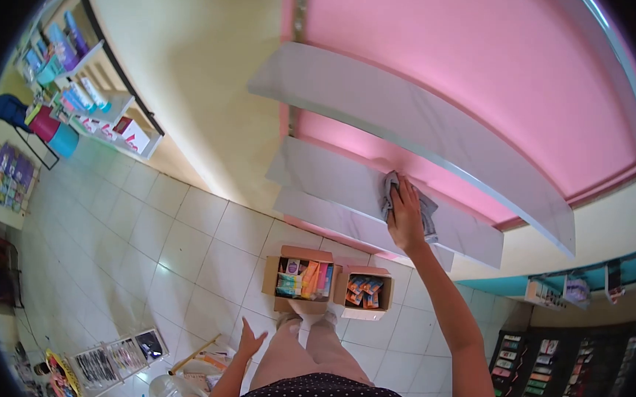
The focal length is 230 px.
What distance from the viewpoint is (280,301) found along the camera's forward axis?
1.023 meters

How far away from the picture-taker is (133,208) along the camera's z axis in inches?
45.10

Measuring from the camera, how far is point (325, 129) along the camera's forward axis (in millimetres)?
457

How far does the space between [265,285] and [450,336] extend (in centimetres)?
97.5

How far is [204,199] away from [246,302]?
2.144 ft

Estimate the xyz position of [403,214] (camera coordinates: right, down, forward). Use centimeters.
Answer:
(16.0, 2.8, 40.5)

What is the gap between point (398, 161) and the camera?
457 mm

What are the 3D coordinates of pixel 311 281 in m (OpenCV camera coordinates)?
(-0.034, 0.402, 1.050)

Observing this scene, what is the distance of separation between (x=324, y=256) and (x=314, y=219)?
1.808 feet

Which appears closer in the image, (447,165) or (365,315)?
(447,165)

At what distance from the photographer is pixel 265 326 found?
1.051 meters

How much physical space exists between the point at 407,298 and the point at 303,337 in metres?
0.676

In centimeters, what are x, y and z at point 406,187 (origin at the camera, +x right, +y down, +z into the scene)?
(17.8, -2.3, 43.3)

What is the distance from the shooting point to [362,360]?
108.6 centimetres

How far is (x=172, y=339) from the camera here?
0.940m

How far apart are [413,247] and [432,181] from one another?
172mm

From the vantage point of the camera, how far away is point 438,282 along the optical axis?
33.7 cm

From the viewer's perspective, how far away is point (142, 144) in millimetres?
623

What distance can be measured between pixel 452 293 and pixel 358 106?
1.076 feet
